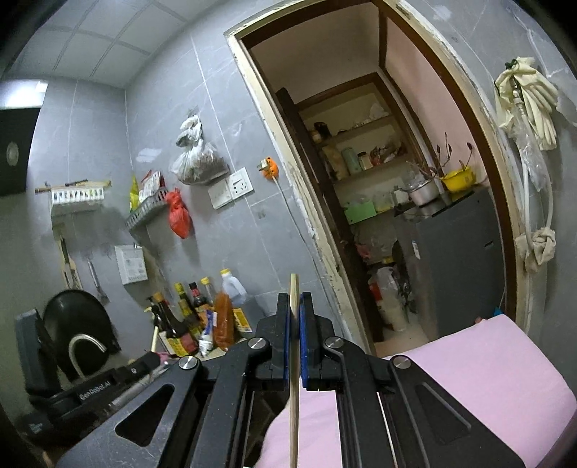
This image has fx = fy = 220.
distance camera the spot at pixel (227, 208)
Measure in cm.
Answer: 75.5cm.
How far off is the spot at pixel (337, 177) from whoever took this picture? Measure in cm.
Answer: 183.5cm.
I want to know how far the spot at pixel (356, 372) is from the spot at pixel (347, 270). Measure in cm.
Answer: 71.2cm.
